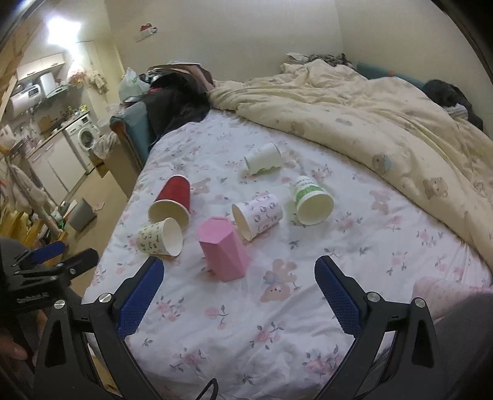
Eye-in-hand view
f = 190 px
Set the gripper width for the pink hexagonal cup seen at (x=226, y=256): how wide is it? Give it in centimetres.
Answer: 5.5 centimetres
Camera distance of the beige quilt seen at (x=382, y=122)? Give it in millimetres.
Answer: 427 millimetres
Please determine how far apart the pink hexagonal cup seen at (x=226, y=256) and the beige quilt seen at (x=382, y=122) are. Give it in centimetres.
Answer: 59.7 centimetres
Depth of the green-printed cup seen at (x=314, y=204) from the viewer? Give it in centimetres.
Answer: 31.1 centimetres
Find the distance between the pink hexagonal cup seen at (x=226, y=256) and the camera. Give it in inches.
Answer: 9.8 inches
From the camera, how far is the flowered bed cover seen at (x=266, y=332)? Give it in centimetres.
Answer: 20.4 centimetres
